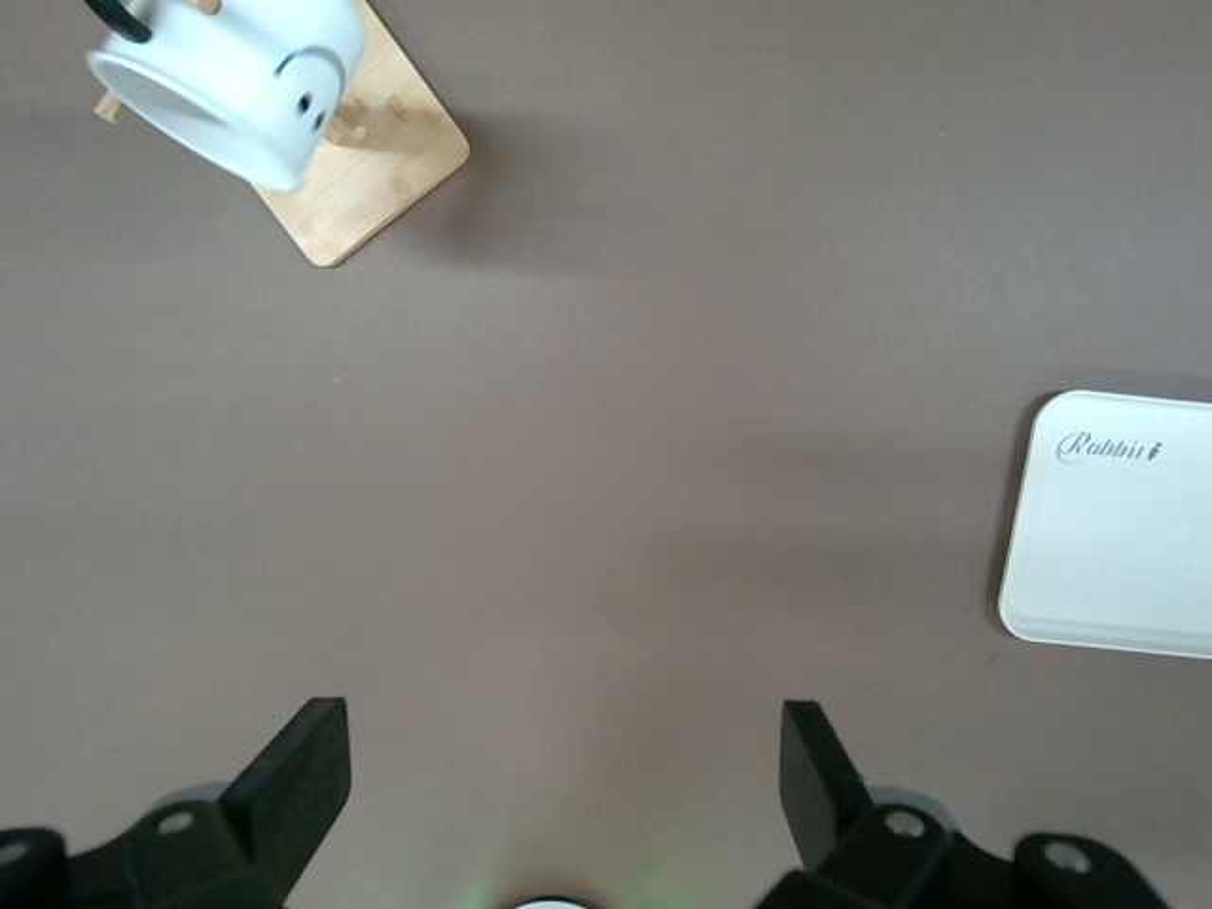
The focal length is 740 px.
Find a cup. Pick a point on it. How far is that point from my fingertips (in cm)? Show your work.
Where the fingertips would meet: pixel (565, 740), depth: about 16.4 cm
Cup: pixel (241, 80), depth: about 30.8 cm
Ahead = object depth - fingertip depth = 30.8 - 16.4 = 14.4 cm
Right of the fingertips: about -14.6 cm
Down from the fingertips: about -22.4 cm
Distance = sqrt(ahead^2 + right^2 + down^2) = sqrt(14.4^2 + (-14.6)^2 + (-22.4)^2) = 30.4 cm
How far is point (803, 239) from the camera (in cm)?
59.7
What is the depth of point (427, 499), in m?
0.64
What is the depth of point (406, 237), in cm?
60.1
